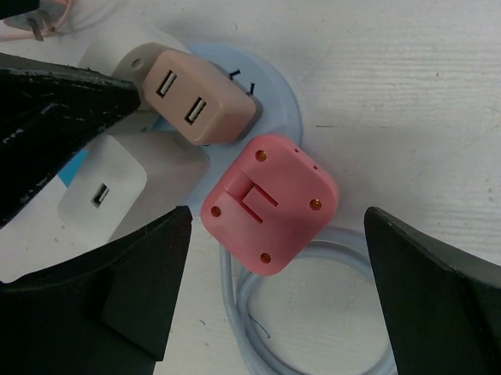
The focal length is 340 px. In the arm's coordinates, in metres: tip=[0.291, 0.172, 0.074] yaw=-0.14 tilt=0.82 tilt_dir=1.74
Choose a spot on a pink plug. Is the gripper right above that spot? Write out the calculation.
Pink plug: pixel (269, 200)
Spot straight below the gripper: (288, 208)
Gap right in the image ≈ -0.010 m
Gap up in the image ≈ 0.004 m
Image right, in the arm's axes = (cos(yaw), sin(yaw)) = (cos(-0.14), sin(-0.14)) = (0.990, -0.140)
Image up, in the arm's axes = (-sin(yaw), cos(yaw)) = (0.140, 0.990)
Move = gap right × image right + gap up × image up = -0.010 × (0.990, -0.140) + 0.004 × (0.140, 0.990) = (-0.009, 0.005) m
Goal = tip + move = (0.291, 0.172) + (-0.009, 0.005) = (0.282, 0.177) m
Length of the move = √((-0.009)² + 0.005²) = 0.010 m
Lined up (within 0.02 m)? 0.010 < 0.02, so yes
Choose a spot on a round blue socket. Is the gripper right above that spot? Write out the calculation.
Round blue socket: pixel (278, 93)
Spot straight below the gripper: (288, 208)
Gap right in the image ≈ -0.011 m
Gap up in the image ≈ 0.059 m
Image right, in the arm's axes = (cos(yaw), sin(yaw)) = (cos(-0.14), sin(-0.14)) = (0.990, -0.140)
Image up, in the arm's axes = (-sin(yaw), cos(yaw)) = (0.140, 0.990)
Move = gap right × image right + gap up × image up = -0.011 × (0.990, -0.140) + 0.059 × (0.140, 0.990) = (-0.003, 0.060) m
Goal = tip + move = (0.291, 0.172) + (-0.003, 0.060) = (0.288, 0.232) m
Length of the move = √((-0.003)² + 0.060²) = 0.060 m
Lined up (within 0.02 m)? 0.060 ≥ 0.02, so no
